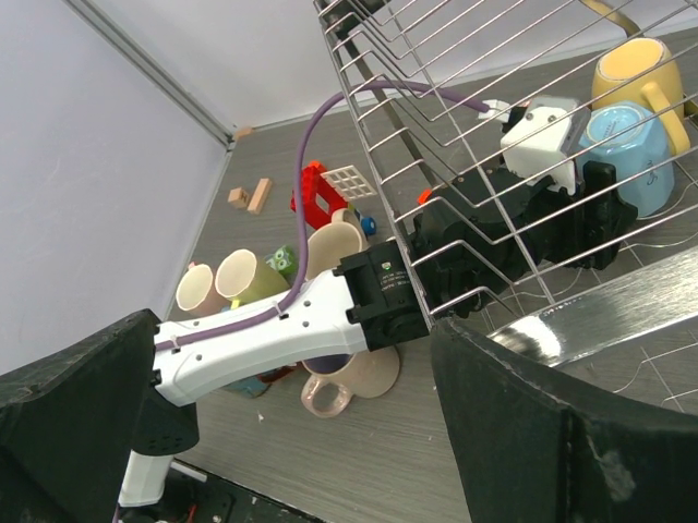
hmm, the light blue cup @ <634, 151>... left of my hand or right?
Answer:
right
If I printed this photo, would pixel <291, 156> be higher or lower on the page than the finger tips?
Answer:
higher
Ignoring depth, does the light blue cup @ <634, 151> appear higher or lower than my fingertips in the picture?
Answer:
higher
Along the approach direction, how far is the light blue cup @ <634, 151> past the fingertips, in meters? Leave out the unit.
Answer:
0.257
